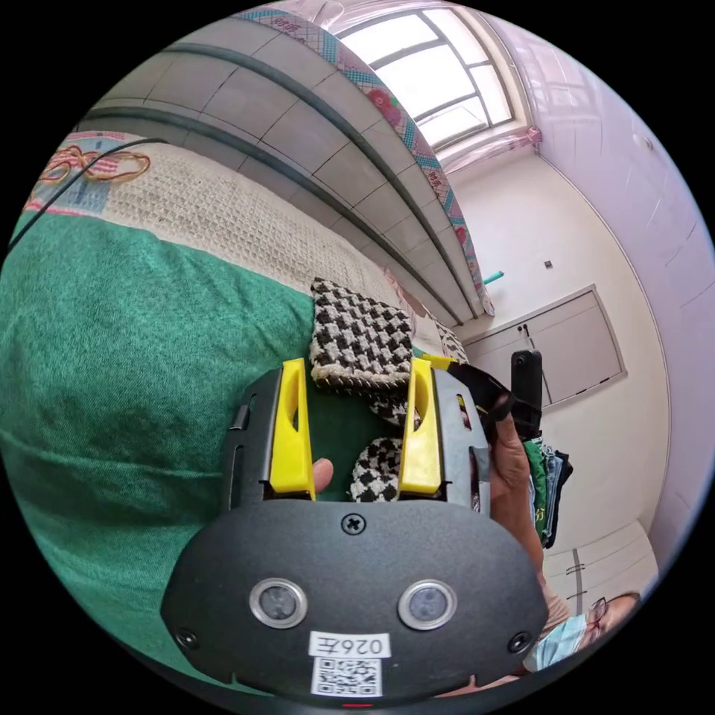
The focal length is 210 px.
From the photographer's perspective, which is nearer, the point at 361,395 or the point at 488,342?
the point at 361,395

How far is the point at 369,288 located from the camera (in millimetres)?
463

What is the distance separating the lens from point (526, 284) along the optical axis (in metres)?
2.18

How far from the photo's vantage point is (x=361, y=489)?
0.665ft

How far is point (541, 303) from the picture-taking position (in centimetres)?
207.9

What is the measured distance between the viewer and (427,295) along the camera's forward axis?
70.42 inches

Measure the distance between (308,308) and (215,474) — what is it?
199 millimetres

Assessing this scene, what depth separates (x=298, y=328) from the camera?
0.721 ft

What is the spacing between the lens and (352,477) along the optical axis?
214 mm

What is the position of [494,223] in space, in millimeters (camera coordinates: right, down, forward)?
(2000, -2078, 2330)

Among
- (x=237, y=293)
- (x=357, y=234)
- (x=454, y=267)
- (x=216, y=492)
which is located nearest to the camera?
(x=216, y=492)

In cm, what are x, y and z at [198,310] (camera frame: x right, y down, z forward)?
(-13.3, -4.4, 13.9)

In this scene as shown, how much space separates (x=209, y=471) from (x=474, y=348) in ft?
10.17

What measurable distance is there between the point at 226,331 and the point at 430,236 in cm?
131.2

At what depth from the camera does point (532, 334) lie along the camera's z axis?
2.19 metres

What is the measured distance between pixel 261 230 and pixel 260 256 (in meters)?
0.06

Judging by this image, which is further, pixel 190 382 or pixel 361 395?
pixel 361 395

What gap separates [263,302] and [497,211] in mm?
3752

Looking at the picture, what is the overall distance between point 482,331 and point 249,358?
10.050 feet

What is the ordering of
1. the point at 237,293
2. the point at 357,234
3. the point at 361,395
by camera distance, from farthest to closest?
the point at 357,234
the point at 361,395
the point at 237,293

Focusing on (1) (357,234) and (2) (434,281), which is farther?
(2) (434,281)

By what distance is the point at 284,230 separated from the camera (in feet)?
0.98

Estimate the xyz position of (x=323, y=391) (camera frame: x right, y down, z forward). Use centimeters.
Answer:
(-3.9, 3.0, 22.1)
